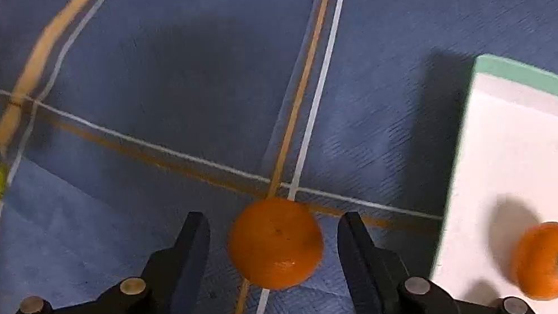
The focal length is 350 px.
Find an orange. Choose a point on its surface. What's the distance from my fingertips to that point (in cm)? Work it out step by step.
Where the fingertips would meet: at (273, 226), depth ~ 12.9 cm
Orange: at (276, 237), depth ~ 12.6 cm
Ahead = object depth - fingertip depth = 12.6 - 12.9 = -0.3 cm
Right of the fingertips ~ 0.1 cm
Down from the fingertips ~ 0.3 cm
Distance = sqrt(ahead**2 + right**2 + down**2) = sqrt((-0.3)**2 + 0.1**2 + 0.3**2) = 0.4 cm
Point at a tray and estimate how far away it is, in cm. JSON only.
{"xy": [545, 148], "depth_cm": 14.0}
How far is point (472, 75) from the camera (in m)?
0.136
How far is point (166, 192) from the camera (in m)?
0.171
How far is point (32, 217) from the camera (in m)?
0.178
